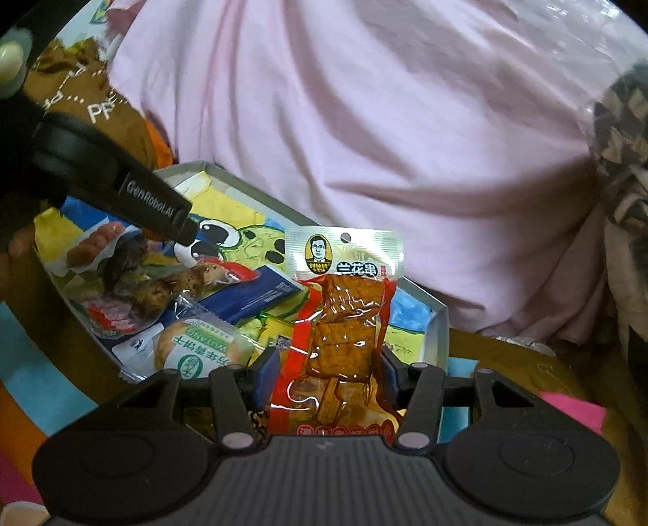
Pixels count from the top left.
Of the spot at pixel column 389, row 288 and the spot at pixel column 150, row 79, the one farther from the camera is the spot at pixel column 150, row 79.
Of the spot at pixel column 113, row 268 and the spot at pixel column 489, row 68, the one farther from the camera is the spot at pixel column 489, row 68.
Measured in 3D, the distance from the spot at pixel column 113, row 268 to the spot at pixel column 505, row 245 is 0.41 m.
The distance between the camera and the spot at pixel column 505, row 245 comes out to 0.33 m.
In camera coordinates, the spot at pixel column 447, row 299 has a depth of 0.32 m.
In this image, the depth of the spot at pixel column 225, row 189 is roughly 0.35 m.
